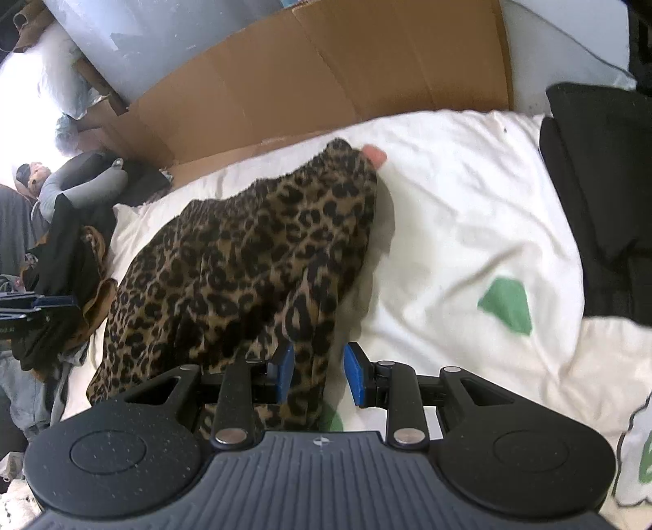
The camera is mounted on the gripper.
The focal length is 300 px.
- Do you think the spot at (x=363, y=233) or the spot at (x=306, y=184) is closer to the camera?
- Pretty sure it's the spot at (x=363, y=233).
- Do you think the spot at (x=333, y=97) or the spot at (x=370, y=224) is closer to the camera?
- Pretty sure it's the spot at (x=370, y=224).
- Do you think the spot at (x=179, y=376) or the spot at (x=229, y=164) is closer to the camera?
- Pretty sure it's the spot at (x=179, y=376).
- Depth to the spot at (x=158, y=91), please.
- 0.477 meters from the camera.
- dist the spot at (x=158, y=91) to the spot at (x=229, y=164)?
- The distance is about 0.238 meters.
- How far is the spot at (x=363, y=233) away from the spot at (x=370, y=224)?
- roughly 0.015 meters
